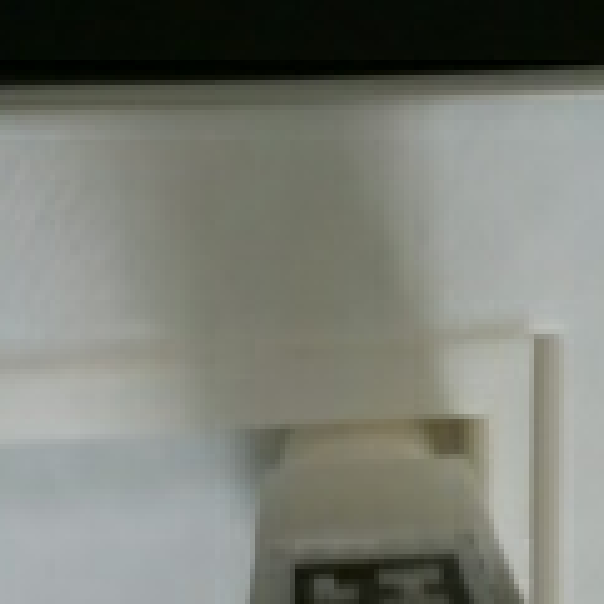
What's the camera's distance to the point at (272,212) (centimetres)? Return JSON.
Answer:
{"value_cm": 11}
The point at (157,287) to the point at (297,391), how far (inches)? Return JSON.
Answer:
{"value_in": 1}
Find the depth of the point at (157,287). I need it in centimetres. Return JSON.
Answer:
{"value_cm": 12}
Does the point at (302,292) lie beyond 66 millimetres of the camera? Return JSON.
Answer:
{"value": true}
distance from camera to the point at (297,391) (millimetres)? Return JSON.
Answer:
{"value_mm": 118}
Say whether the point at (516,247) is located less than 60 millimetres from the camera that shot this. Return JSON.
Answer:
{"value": false}
